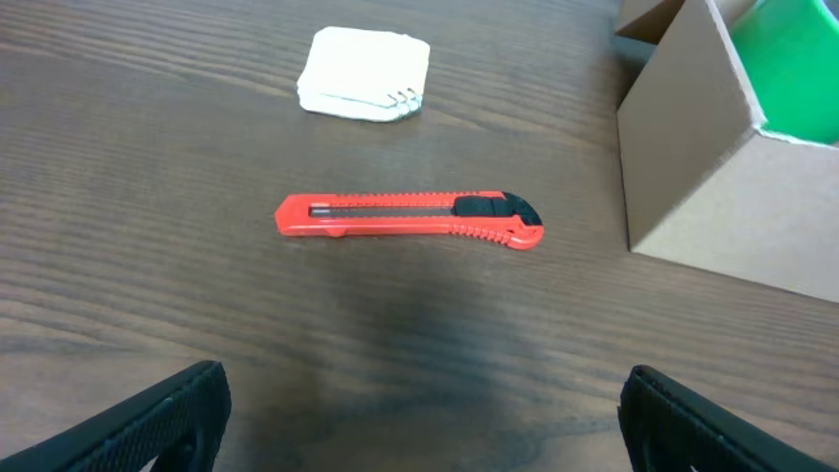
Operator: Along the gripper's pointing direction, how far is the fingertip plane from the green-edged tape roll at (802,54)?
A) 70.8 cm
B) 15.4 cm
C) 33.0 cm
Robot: B) 15.4 cm
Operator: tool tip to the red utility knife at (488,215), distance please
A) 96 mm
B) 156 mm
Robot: B) 156 mm
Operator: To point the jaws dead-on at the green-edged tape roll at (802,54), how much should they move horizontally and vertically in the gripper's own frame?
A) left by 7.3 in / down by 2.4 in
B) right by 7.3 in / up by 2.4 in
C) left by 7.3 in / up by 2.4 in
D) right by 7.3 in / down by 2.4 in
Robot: B) right by 7.3 in / up by 2.4 in
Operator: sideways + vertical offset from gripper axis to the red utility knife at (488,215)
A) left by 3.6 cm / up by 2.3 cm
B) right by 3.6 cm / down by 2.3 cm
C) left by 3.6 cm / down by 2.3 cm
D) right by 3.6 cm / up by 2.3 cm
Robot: B) right by 3.6 cm / down by 2.3 cm
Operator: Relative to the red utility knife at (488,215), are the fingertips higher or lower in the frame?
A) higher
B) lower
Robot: B) lower
